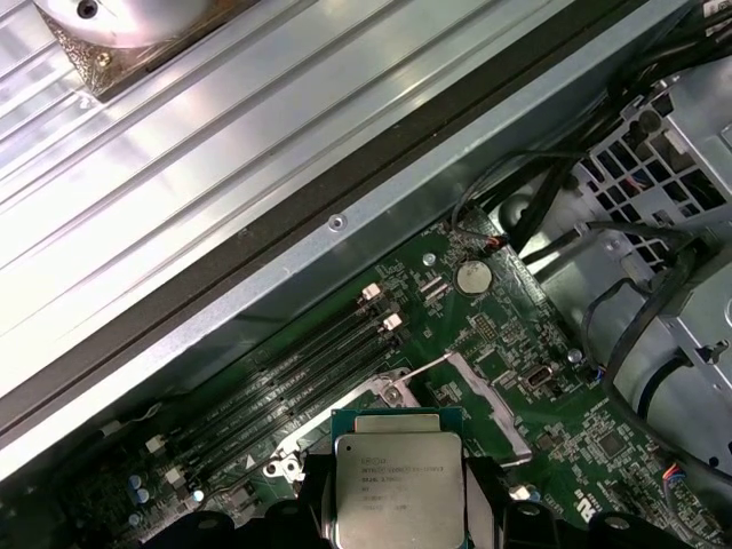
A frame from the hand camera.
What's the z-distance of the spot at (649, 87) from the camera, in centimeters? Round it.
20 centimeters
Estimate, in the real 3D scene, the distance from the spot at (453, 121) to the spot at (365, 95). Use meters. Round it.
0.19 meters
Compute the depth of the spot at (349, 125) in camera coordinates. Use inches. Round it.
12 inches
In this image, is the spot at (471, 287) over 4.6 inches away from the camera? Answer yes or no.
Yes
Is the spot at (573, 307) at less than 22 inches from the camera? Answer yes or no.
Yes
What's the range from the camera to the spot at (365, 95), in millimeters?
299 millimeters
